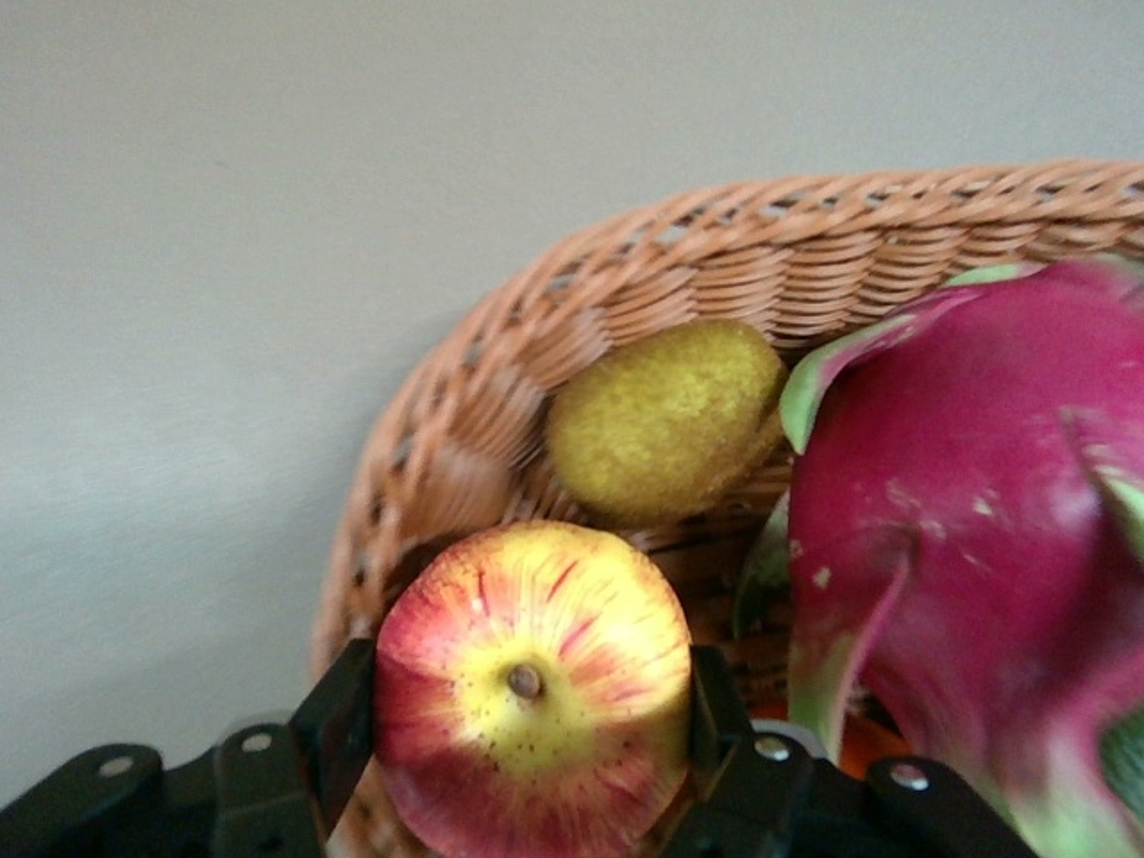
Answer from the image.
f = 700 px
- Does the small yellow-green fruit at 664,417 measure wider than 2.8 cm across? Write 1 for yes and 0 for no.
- 1
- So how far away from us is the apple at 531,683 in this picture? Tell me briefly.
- Estimated at 13.1 cm.
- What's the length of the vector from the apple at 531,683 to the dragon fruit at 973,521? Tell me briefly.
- Straight line: 9.6 cm.
